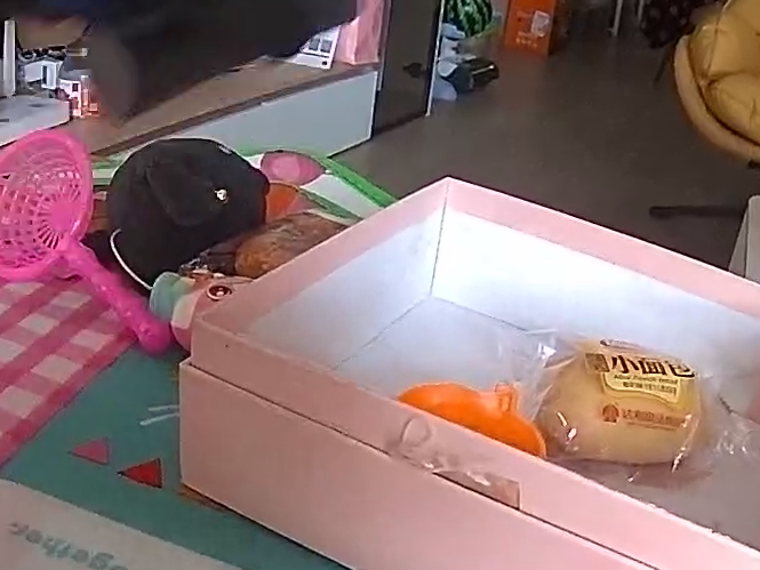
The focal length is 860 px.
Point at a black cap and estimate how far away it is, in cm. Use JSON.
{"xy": [185, 197], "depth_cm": 36.9}
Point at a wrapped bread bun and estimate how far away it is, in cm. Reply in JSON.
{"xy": [620, 404], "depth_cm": 31.4}
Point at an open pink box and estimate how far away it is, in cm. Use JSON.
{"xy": [477, 511], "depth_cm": 23.6}
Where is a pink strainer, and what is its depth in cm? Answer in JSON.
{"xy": [37, 208], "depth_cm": 45.4}
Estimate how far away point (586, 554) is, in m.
0.222
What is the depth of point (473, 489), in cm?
23.6
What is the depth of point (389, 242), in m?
0.373
